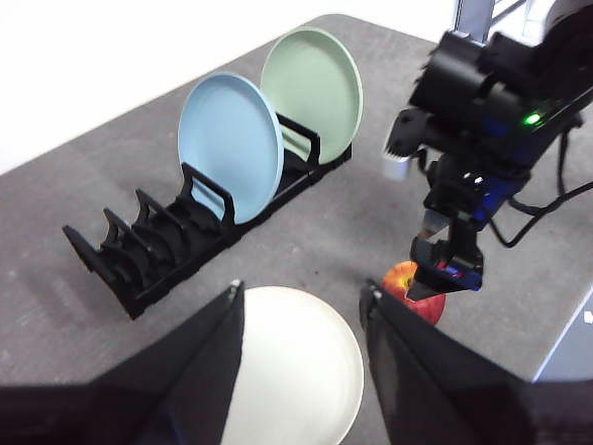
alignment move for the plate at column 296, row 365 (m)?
0.007 left; 0.264 down
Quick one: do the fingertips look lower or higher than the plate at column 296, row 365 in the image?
higher
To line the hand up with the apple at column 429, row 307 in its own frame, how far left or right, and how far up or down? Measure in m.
0.130 right; 0.196 down
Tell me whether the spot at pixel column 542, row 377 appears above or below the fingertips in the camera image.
below
